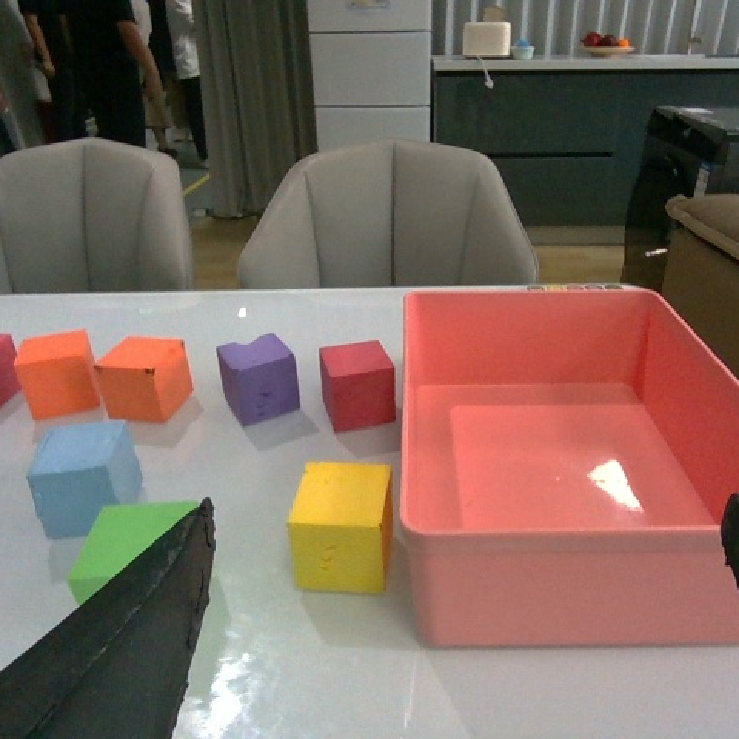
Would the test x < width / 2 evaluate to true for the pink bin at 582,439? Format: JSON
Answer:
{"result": "no"}
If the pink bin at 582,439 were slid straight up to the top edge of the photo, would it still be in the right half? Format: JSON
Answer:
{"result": "yes"}
